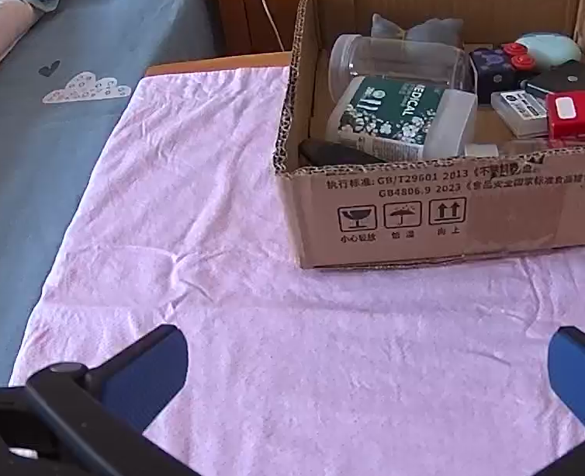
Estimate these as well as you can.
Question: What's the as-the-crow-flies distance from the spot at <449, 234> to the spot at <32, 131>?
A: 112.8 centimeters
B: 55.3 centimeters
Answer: B

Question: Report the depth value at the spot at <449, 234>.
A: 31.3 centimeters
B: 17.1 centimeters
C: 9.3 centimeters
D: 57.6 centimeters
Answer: A

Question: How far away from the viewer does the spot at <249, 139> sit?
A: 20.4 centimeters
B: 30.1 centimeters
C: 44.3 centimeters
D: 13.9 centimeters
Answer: C

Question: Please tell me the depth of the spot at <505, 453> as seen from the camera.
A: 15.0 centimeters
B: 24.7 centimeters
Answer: B

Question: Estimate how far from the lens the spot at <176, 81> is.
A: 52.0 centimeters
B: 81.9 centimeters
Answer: A

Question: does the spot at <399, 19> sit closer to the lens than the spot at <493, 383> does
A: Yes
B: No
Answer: B

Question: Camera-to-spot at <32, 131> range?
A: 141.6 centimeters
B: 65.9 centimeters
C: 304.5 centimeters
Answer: B

